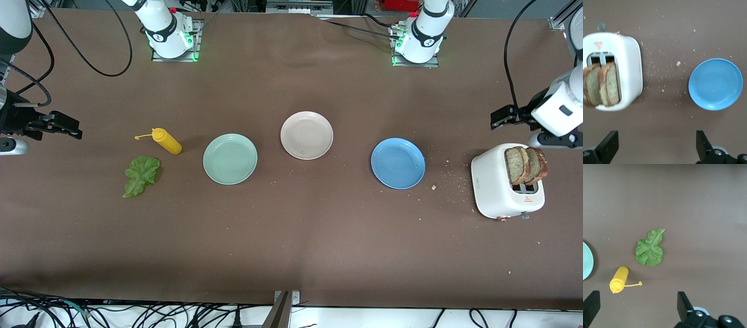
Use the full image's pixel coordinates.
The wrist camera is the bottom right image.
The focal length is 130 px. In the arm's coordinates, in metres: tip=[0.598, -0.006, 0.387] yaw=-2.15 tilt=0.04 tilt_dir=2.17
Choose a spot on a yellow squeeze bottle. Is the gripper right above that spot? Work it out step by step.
Yellow squeeze bottle: pixel (619, 279)
Spot straight below the gripper: (646, 247)
Gap right in the image: about -0.086 m
Gap up in the image: about -0.087 m
Image right, in the arm's axes = (cos(yaw), sin(yaw)) = (cos(-2.15), sin(-2.15)) = (-0.547, -0.837)
Image up, in the arm's axes = (-sin(yaw), cos(yaw)) = (0.837, -0.547)
Move = gap right * image right + gap up * image up = -0.086 * (-0.547, -0.837) + (-0.087) * (0.837, -0.547) = (-0.026, 0.120) m
Goal = tip + move = (0.598, -0.006) + (-0.026, 0.120) = (0.572, 0.114) m
Distance to move = sqrt((-0.026)^2 + 0.120^2) = 0.123 m
Lined up (within 0.02 m)? 0.123 >= 0.02, so no
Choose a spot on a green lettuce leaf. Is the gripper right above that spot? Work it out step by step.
Green lettuce leaf: pixel (650, 249)
Spot straight below the gripper: (646, 247)
Gap right in the image: about 0.015 m
Gap up in the image: about -0.008 m
Image right, in the arm's axes = (cos(yaw), sin(yaw)) = (cos(-2.15), sin(-2.15)) = (-0.547, -0.837)
Image up, in the arm's axes = (-sin(yaw), cos(yaw)) = (0.837, -0.547)
Move = gap right * image right + gap up * image up = 0.015 * (-0.547, -0.837) + (-0.008) * (0.837, -0.547) = (-0.015, -0.008) m
Goal = tip + move = (0.598, -0.006) + (-0.015, -0.008) = (0.583, -0.014) m
Distance to move = sqrt((-0.015)^2 + (-0.008)^2) = 0.017 m
Lined up (within 0.02 m)? 0.017 < 0.02, so yes
